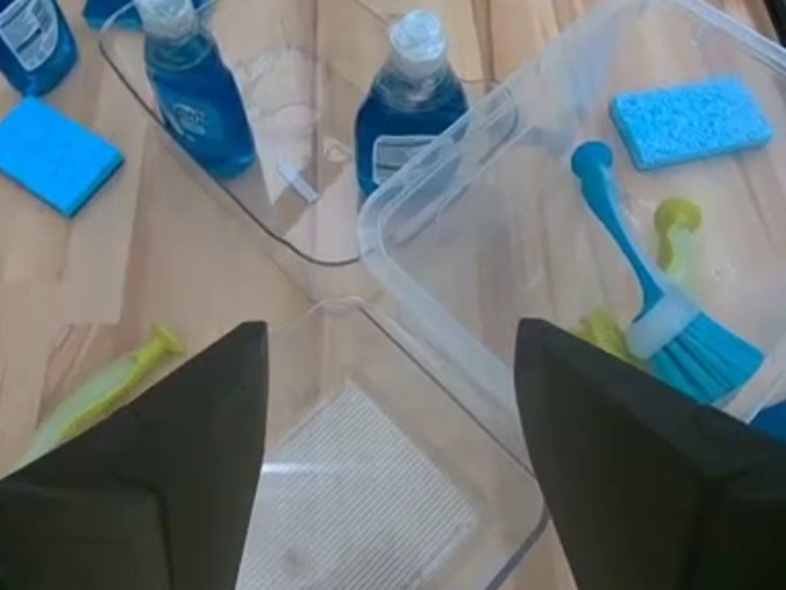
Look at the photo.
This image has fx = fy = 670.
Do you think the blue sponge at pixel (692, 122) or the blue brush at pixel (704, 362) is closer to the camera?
blue brush
